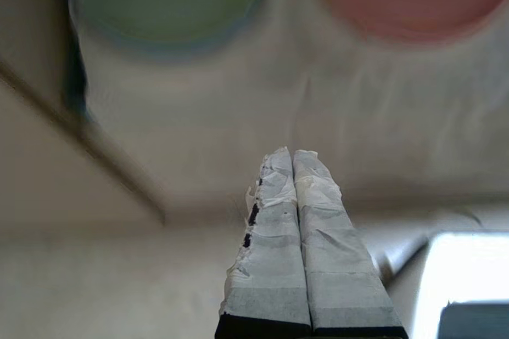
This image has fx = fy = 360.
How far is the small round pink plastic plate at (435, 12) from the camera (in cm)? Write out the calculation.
Real span ≈ 16.4 cm
Endpoints: (334, 12), (492, 12)
Span in pixels = 492 - 334 = 158 px
Distance = focal length × real span / span in pixels = 360 × 16.4 / 158 = 37.4 cm
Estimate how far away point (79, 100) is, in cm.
37.6
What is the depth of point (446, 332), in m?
0.484
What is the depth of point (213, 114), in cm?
39.3
